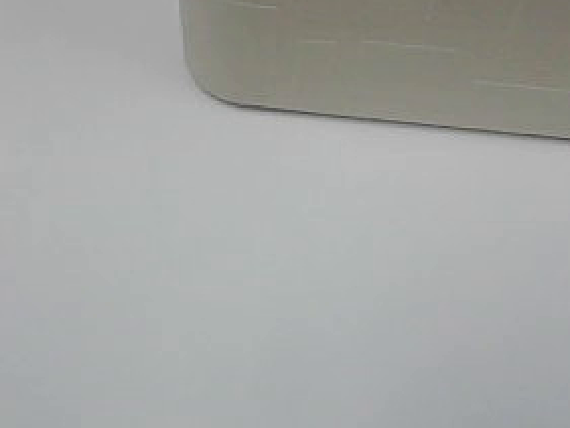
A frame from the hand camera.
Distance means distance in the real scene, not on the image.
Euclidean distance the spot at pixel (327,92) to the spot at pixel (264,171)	1.7in
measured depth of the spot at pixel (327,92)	17.9in
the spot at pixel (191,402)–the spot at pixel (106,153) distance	5.1in
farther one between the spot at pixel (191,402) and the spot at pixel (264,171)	The spot at pixel (264,171)
